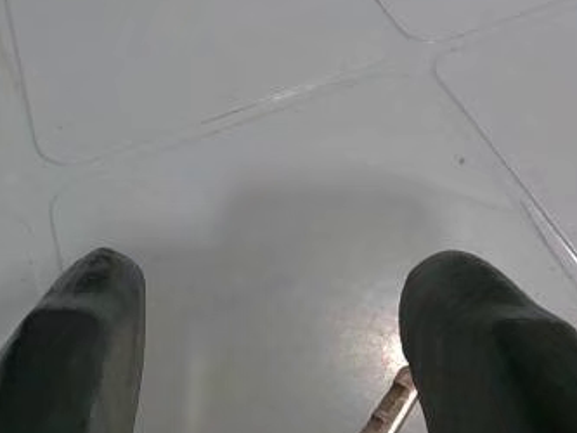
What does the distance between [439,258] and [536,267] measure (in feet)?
0.173

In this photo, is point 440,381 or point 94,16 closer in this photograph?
point 440,381

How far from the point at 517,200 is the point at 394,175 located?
28 millimetres

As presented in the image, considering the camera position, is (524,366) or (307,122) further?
(307,122)

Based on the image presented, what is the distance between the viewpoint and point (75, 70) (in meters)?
0.189

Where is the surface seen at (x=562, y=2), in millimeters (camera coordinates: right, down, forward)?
(82, -64, 225)

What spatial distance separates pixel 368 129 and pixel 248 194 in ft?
0.125

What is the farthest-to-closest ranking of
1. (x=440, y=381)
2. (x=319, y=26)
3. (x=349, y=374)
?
1. (x=319, y=26)
2. (x=349, y=374)
3. (x=440, y=381)

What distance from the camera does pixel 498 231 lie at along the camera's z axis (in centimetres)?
16.1

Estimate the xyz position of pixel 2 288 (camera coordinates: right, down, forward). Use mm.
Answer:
(-59, 15, 140)

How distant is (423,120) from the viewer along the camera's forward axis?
7.25 inches

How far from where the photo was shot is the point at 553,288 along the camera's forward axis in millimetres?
151

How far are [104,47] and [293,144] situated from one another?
0.211 ft

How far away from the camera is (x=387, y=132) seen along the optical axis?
0.180 meters

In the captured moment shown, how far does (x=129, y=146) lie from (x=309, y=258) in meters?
0.054

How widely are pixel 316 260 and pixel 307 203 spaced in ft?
0.054

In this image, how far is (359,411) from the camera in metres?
0.128

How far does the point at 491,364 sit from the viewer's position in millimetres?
77

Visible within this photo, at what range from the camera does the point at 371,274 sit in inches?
5.90

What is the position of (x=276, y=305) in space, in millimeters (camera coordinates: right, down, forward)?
(-3, 18, 142)

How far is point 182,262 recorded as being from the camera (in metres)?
0.148

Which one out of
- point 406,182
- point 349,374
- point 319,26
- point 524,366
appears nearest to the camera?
point 524,366

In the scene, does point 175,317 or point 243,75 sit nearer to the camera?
point 175,317
